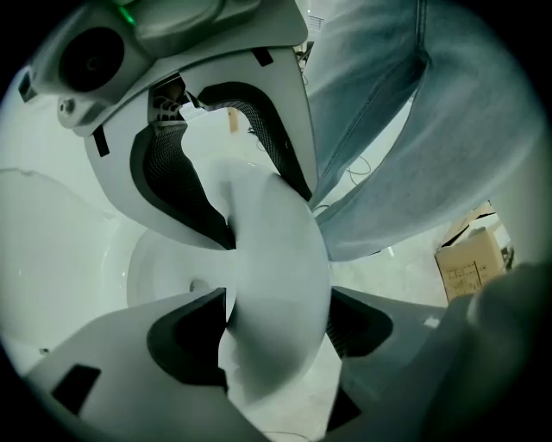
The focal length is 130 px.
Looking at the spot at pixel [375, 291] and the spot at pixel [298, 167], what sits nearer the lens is the spot at pixel [298, 167].
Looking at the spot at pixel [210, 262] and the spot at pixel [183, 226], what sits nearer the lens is the spot at pixel [183, 226].
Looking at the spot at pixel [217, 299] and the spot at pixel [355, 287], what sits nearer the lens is the spot at pixel [217, 299].
